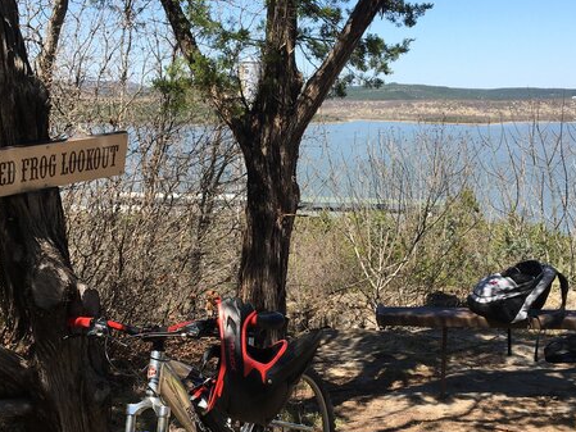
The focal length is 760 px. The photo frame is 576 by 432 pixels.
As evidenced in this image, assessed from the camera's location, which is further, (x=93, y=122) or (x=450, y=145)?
(x=450, y=145)

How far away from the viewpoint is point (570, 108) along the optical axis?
13.7 m

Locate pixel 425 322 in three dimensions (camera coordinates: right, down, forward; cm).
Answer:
(110, 85, 606)

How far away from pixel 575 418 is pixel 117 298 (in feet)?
13.7

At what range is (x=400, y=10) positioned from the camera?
6.27 metres

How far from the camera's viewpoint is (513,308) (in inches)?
230

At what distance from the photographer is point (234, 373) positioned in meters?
3.22

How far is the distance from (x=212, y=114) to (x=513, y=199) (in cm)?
758

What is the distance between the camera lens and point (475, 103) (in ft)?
47.6

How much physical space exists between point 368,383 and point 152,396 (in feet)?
12.8

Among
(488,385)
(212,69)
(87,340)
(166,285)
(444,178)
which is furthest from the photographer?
(444,178)

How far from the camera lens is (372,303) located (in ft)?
35.1

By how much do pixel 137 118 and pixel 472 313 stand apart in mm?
3591

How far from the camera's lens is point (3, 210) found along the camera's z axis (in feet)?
10.0

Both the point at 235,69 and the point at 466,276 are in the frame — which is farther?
the point at 466,276

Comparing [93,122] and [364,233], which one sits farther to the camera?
[364,233]

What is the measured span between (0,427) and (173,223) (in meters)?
2.89

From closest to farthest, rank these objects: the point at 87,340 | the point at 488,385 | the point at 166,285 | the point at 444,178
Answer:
the point at 87,340 < the point at 488,385 < the point at 166,285 < the point at 444,178

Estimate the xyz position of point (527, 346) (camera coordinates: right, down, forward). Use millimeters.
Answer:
(2426, 1325, 7652)

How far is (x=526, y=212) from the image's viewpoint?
13.5 meters

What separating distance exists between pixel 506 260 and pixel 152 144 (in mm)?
7536

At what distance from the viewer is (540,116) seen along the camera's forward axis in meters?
13.7

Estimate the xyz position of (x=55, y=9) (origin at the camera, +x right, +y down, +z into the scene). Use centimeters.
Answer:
(-212, -187, 709)
